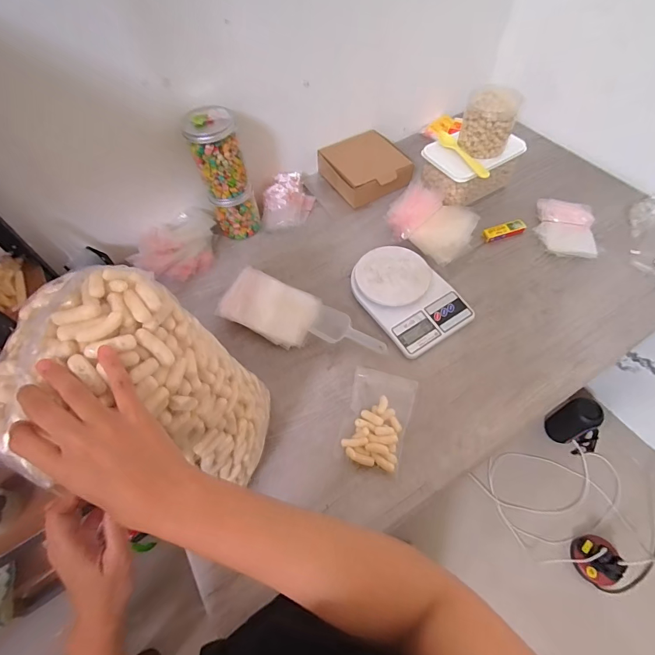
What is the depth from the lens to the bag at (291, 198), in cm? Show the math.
Edges: (287, 172), (287, 228)
True size across the line of sight ≈ 12.4 cm
Apparent size = 228 - 172 = 56 px
Focal length ≈ 370 px
Distance = focal length · true size / apparent size = 370 · 12.4 / 56 = 81.9 cm
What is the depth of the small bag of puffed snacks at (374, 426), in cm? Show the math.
Edges: (388, 373), (364, 467)
True size across the line of sight ≈ 14.8 cm
Apparent size = √((388 - 364)² + (467 - 373)²) = 97 px
Distance = focal length · true size / apparent size = 370 · 14.8 / 97 = 56.5 cm
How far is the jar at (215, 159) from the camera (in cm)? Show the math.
Edges: (204, 106), (226, 200)
True size across the line of sight ≈ 17.6 cm
Apparent size = √((226 - 204)² + (200 - 106)²) = 97 px
Distance = focal length · true size / apparent size = 370 · 17.6 / 97 = 67.1 cm
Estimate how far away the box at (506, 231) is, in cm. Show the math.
Edges: (482, 237), (525, 224)
True size across the line of sight ≈ 9.5 cm
Apparent size = √((525 - 482)² + (237 - 224)²) = 45 px
Distance = focal length · true size / apparent size = 370 · 9.5 / 45 = 78.1 cm
